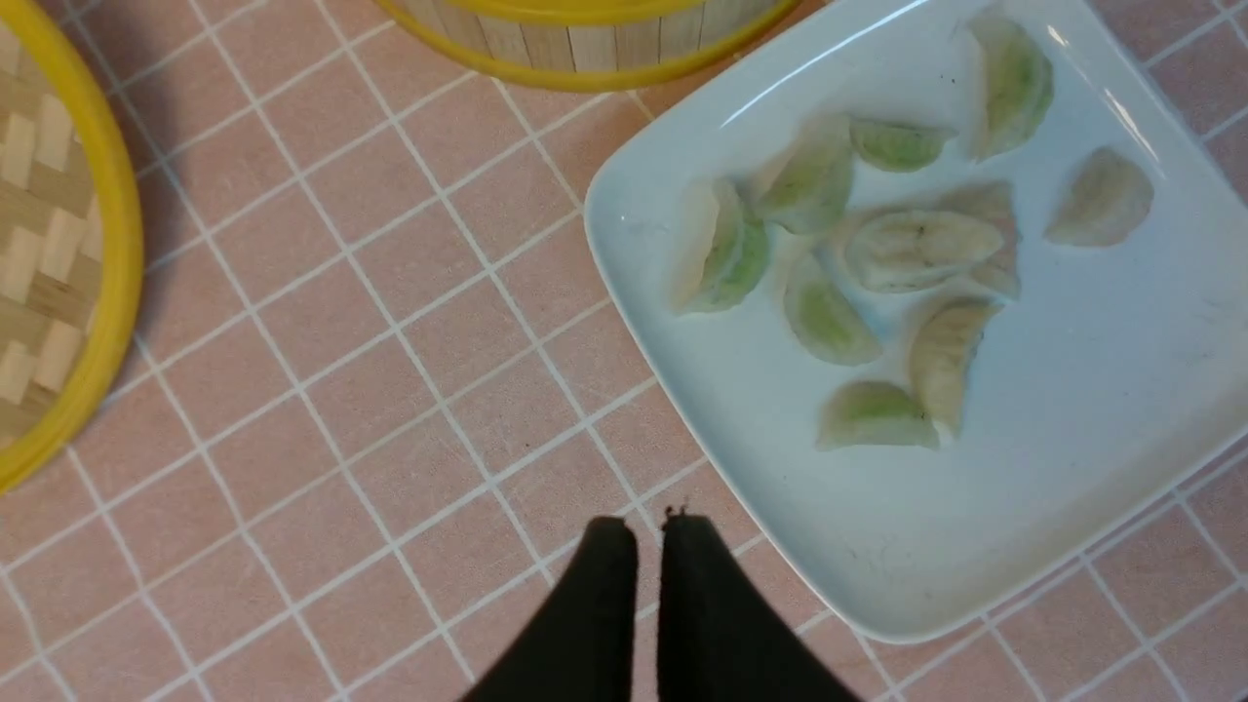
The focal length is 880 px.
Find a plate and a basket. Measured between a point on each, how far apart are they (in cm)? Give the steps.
Plate: pixel (916, 532), depth ~ 35.5 cm
Basket: pixel (71, 230), depth ~ 36.0 cm
Offset in the image plane ~ 36.4 cm
Depth offset = 36.0 - 35.5 = 0.5 cm
Distance = sqrt(offset in the image plane**2 + depth offset**2) = sqrt(36.4**2 + 0.5**2) = 36.4 cm
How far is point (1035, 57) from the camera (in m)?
0.358
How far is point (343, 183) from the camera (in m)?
0.383
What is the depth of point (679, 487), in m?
0.365
